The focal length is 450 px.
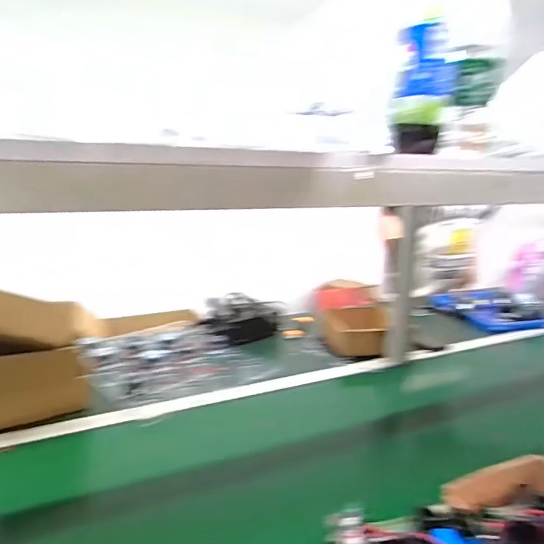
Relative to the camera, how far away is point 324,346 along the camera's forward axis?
117.2cm

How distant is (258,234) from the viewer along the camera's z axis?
2.816 meters

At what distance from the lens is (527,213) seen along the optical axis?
1640 millimetres

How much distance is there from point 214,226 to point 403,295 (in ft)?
6.430

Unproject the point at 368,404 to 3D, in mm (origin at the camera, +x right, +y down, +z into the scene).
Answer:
(232, 318, 1087)

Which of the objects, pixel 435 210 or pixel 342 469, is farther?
pixel 435 210

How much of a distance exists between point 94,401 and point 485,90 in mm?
851

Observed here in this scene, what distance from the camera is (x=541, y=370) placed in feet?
4.467

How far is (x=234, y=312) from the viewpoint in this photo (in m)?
1.212

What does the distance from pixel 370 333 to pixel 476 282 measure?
963 mm

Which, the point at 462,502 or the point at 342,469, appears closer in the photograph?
the point at 462,502

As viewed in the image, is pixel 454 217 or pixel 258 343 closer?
pixel 258 343

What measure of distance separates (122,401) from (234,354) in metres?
0.288

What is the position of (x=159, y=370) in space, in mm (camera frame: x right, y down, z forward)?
(-252, 222, 1012)

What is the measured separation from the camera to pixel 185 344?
1140mm

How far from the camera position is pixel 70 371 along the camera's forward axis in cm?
86.5

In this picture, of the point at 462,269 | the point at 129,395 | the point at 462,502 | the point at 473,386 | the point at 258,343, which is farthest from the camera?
the point at 462,269

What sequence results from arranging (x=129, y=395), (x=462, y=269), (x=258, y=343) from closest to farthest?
(x=129, y=395) < (x=258, y=343) < (x=462, y=269)

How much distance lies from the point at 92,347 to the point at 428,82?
919 mm

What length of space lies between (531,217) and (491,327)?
454mm

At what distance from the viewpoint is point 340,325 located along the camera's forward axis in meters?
1.185

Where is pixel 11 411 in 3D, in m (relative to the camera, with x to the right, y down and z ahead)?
(-0.466, 0.250, 0.809)

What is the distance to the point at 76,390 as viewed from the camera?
0.868m
